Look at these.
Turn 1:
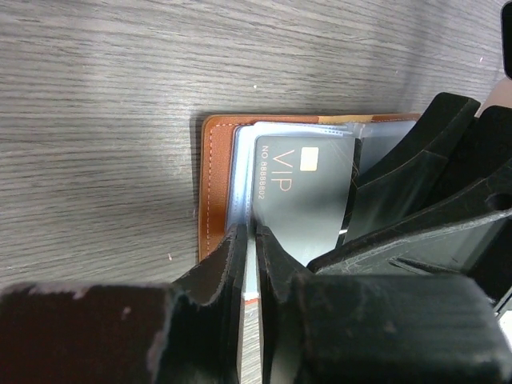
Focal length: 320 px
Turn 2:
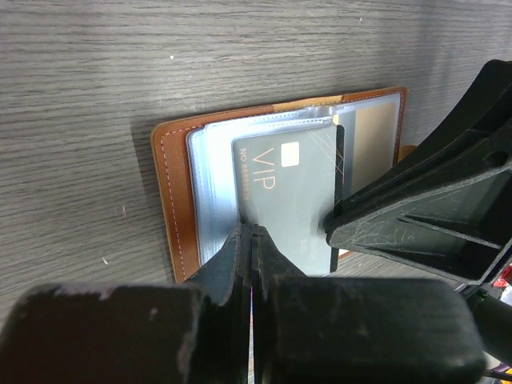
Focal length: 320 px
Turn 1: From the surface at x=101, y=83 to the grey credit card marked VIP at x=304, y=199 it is 10.0 centimetres.
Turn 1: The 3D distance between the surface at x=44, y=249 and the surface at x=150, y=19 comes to 8.9 centimetres.
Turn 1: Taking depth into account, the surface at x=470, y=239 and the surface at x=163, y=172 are 13.0 centimetres apart.
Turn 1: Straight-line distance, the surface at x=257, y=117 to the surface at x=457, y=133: 10.5 centimetres.
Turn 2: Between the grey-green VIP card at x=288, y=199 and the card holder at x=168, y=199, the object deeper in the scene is the grey-green VIP card.
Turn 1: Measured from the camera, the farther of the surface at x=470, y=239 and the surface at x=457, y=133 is the surface at x=457, y=133.
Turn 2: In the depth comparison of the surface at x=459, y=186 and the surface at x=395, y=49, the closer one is the surface at x=459, y=186.
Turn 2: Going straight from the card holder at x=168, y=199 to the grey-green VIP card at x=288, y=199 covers 5.7 centimetres.
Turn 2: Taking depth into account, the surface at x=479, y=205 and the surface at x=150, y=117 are 15.5 centimetres apart.
